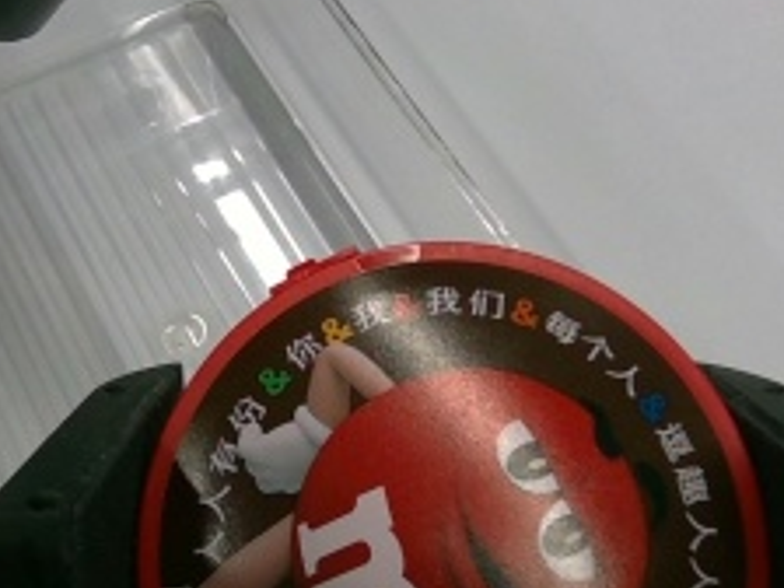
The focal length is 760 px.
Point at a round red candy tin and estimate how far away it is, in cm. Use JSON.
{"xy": [456, 572], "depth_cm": 6.7}
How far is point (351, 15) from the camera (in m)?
0.306
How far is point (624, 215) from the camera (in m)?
0.279
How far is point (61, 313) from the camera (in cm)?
25.3
